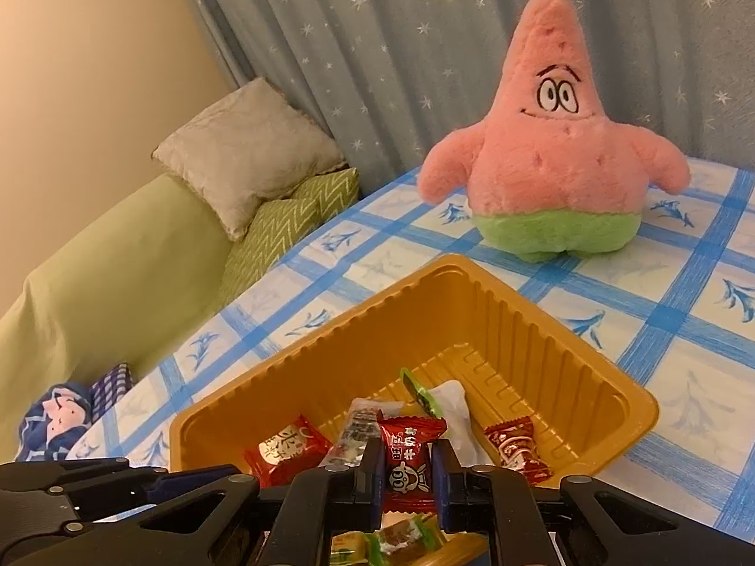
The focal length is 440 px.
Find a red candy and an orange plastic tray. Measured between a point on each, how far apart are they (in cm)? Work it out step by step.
Red candy: pixel (408, 455), depth ≈ 14.1 cm
Orange plastic tray: pixel (578, 344), depth ≈ 23.8 cm
Difference across the image ≈ 10.4 cm
Depth difference = 23.8 - 14.1 = 9.7 cm
Straight-line distance = √(difference across the image² + depth difference²) = √(10.4² + 9.7²) = 14.2 cm
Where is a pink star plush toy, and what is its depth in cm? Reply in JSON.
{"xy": [549, 145], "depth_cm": 30.3}
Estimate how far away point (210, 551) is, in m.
0.060
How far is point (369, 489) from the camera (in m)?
0.097
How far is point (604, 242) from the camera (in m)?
0.349
